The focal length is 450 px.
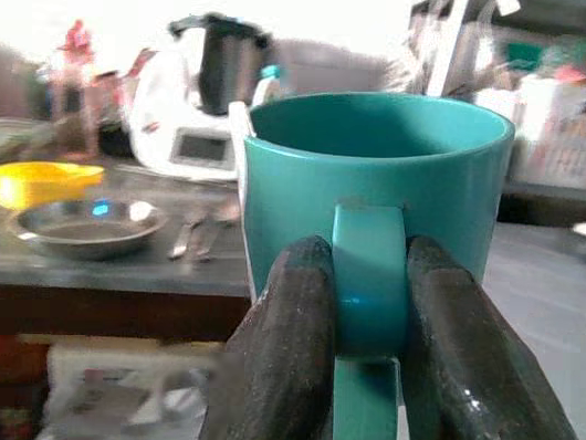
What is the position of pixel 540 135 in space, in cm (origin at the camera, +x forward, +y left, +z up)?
(79.0, -45.2, 15.5)

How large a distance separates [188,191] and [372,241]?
72.6 centimetres

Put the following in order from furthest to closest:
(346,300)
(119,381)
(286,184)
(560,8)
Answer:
1. (119,381)
2. (560,8)
3. (286,184)
4. (346,300)

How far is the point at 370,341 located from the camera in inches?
2.99

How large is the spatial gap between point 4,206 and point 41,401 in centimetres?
64.1

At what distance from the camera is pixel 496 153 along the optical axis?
0.342ft

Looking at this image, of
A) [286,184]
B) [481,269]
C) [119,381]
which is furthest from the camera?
[119,381]

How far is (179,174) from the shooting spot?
826 millimetres

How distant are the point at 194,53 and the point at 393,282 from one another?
2.824 ft

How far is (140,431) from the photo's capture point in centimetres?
84.9

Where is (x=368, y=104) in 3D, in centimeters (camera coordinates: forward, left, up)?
(16.3, -2.8, 4.3)

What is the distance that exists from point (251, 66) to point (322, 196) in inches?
33.35

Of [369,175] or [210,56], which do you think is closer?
[369,175]

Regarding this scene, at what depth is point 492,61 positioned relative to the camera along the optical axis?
0.987 m

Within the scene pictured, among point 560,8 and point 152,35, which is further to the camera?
point 152,35

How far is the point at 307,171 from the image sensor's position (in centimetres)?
9.6

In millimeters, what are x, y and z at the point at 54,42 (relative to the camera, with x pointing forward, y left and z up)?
(870, 452, 338)

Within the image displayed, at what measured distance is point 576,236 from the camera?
690mm

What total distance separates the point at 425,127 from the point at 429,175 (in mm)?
77

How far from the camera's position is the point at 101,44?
1020 millimetres

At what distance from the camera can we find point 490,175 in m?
0.104

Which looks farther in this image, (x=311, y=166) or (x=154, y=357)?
(x=154, y=357)
